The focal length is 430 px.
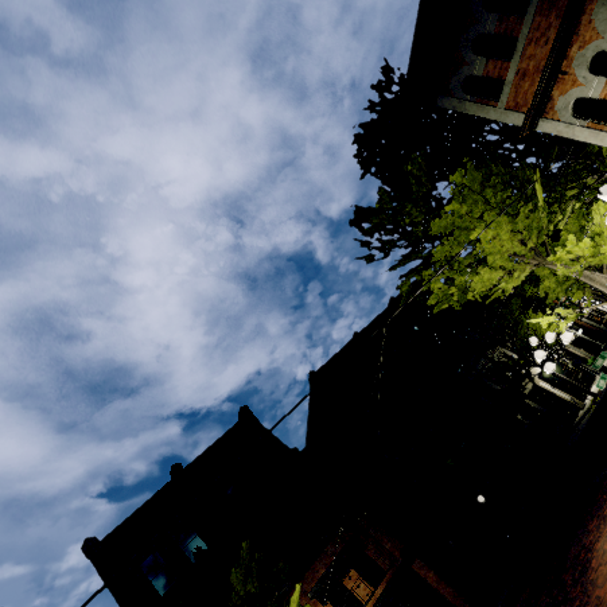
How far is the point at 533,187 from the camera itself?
12714mm

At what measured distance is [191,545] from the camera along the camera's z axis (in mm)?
21552

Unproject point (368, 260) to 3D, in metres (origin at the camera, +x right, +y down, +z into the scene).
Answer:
(2.35, -1.65, 15.91)

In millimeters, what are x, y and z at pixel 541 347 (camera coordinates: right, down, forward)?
(6349, 1133, 11877)

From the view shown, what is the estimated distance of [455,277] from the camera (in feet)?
42.4

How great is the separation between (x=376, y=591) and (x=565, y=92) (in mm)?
21043

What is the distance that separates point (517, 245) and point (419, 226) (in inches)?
110

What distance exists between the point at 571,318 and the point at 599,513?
6107 mm

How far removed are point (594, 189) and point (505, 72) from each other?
1147 centimetres

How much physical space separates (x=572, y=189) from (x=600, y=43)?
12.7 m

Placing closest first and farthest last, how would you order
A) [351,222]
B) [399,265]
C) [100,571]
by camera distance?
1. [351,222]
2. [399,265]
3. [100,571]

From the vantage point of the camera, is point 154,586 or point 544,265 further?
point 154,586

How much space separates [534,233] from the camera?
11.9m

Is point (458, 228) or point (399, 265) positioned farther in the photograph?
point (399, 265)

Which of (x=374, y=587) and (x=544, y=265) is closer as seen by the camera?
(x=544, y=265)

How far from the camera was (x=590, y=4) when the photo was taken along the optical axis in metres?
9.43

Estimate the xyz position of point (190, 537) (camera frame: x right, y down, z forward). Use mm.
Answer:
(-5679, 11586, 21817)

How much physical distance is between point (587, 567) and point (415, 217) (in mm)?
10665

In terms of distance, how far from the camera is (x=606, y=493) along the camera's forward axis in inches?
564

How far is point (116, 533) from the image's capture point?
69.4 ft

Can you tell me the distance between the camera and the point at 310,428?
33525mm

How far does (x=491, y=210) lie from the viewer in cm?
1208

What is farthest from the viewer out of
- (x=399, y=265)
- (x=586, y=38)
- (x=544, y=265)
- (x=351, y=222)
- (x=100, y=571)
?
(x=100, y=571)
